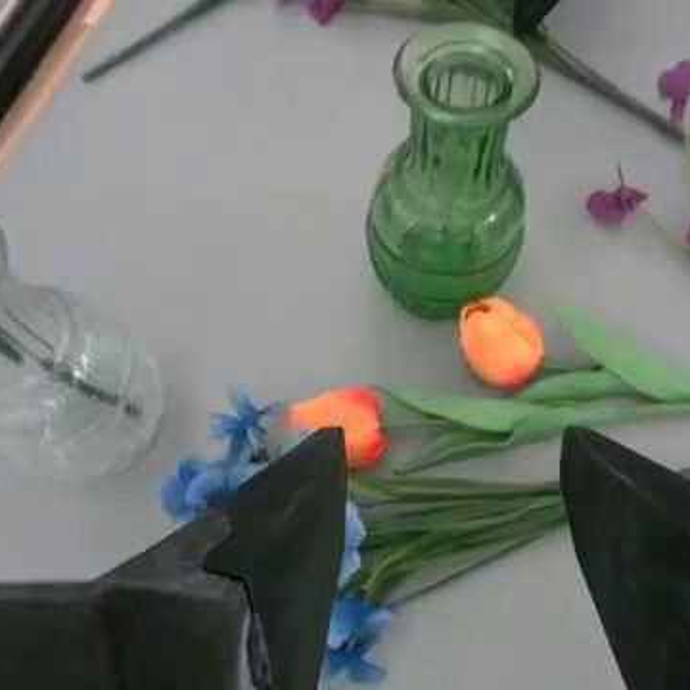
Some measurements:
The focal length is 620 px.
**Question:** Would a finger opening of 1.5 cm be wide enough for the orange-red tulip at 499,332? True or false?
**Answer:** false

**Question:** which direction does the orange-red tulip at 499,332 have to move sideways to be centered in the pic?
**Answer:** left

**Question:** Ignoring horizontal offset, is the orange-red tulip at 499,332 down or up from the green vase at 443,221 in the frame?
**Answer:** down

